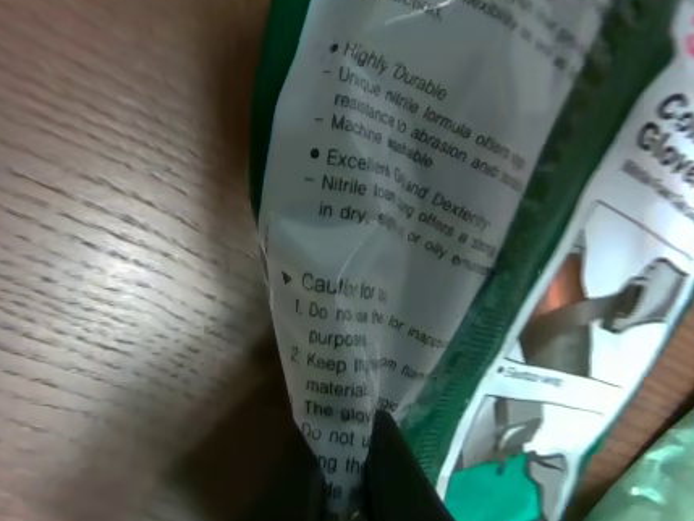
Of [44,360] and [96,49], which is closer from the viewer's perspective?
[96,49]

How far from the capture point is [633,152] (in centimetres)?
12.1

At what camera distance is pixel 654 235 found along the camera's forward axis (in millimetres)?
129

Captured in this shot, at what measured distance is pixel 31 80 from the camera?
10.5cm

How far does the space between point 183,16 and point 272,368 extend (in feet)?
0.275

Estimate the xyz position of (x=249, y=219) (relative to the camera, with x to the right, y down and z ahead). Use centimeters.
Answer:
(-2.2, -1.0, 12.1)

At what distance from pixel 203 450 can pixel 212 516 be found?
2.3 cm

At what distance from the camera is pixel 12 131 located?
0.108m

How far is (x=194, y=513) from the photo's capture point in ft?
0.480

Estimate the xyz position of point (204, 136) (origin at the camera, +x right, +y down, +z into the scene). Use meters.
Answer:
(-0.031, -0.027, 0.114)

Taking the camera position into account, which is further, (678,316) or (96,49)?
(678,316)

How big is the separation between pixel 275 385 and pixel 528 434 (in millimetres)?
66

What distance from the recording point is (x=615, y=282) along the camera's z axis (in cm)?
13.0

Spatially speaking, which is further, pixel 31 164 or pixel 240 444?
pixel 240 444

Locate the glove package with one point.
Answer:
(495,206)

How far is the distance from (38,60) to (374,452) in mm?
100

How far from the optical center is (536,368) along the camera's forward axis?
0.431 ft

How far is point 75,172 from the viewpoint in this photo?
113 mm
